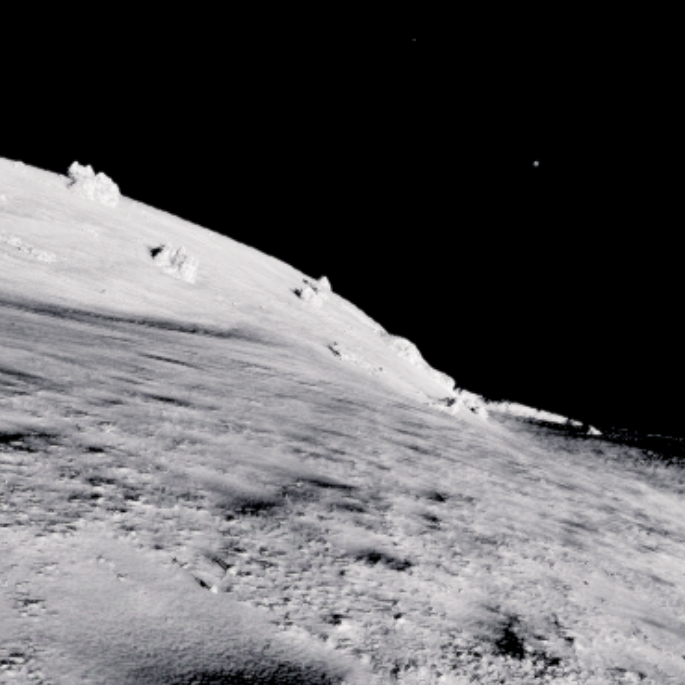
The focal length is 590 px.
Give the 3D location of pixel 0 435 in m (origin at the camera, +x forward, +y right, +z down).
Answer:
(4.48, -2.81, 0.77)

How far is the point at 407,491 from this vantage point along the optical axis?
8.00 m

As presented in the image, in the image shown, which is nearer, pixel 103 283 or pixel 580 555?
pixel 580 555

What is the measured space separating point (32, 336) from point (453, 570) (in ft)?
30.4

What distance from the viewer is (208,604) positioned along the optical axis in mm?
3056

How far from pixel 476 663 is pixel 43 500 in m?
2.88

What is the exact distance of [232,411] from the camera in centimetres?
951

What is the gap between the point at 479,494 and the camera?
1001cm

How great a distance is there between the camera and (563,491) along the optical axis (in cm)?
1511

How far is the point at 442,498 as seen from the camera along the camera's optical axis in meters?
8.44

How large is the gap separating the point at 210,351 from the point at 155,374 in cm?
925

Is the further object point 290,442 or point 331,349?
point 331,349

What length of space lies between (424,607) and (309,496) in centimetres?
197

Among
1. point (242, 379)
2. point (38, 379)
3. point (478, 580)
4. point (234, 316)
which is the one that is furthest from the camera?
point (234, 316)

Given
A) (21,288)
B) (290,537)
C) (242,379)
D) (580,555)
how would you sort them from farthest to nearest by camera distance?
(21,288)
(242,379)
(580,555)
(290,537)

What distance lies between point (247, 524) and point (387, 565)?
117 cm

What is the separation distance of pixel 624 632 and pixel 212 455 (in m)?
4.16

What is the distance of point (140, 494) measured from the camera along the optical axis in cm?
428

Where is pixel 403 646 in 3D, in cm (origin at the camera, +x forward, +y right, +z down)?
(346, 34, 178)

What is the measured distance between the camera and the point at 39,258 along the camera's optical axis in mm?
45943

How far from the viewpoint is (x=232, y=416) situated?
8.98m

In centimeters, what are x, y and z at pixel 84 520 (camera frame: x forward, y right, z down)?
(349, -163, 113)
